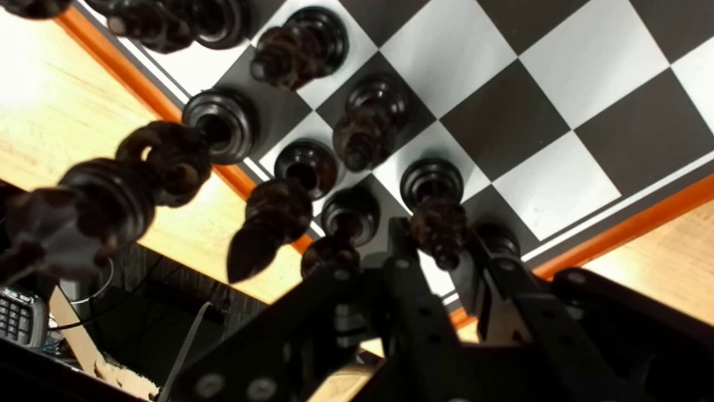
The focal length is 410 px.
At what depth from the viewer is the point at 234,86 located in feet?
0.629

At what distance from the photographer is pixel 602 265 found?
0.220m

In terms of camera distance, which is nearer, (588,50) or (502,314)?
(502,314)

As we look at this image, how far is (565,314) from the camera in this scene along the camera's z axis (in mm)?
97

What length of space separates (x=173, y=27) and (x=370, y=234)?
0.396ft

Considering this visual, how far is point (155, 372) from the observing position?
1.283 m

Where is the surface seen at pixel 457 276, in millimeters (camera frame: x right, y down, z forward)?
(38, 29, 159)

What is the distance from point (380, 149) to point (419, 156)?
60 mm

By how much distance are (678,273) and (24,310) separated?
90.4cm

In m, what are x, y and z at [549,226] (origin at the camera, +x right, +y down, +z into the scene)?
(0.092, 0.012, 0.197)

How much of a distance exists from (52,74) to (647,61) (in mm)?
287

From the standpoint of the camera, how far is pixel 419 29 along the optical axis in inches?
6.58

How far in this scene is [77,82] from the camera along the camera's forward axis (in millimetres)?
224

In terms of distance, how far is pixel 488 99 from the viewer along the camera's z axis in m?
0.175

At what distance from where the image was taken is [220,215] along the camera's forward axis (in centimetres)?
24.5

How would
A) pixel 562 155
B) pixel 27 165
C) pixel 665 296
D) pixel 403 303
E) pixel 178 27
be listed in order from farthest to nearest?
pixel 27 165
pixel 665 296
pixel 562 155
pixel 178 27
pixel 403 303

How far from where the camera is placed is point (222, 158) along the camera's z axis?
0.196 metres

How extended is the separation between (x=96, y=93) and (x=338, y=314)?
20.1cm

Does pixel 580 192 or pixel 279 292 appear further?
pixel 279 292

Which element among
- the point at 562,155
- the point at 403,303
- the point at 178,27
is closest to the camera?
the point at 403,303

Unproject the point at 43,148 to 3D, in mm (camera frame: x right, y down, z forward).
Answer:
(-191, -33, 249)

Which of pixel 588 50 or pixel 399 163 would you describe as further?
pixel 399 163

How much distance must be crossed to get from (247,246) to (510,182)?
123mm
